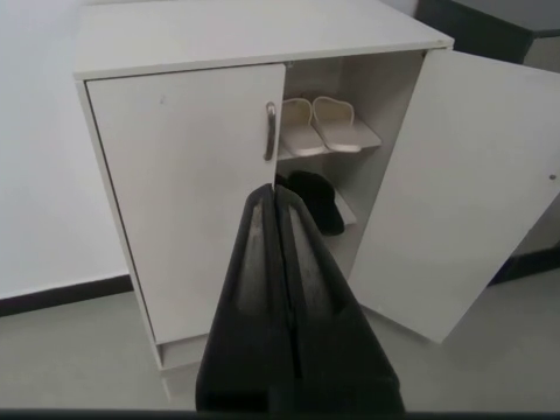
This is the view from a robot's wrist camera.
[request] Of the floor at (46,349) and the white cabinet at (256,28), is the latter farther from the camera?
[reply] No.
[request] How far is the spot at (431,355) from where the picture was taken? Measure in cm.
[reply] It's about 111.7 centimeters away.
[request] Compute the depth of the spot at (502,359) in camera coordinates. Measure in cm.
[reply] Estimated at 114.9 centimeters.
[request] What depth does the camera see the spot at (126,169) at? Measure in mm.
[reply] Roughly 506 millimeters.
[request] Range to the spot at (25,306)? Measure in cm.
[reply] Approximately 99.7 centimeters.
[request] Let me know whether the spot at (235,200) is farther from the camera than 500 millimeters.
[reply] Yes.
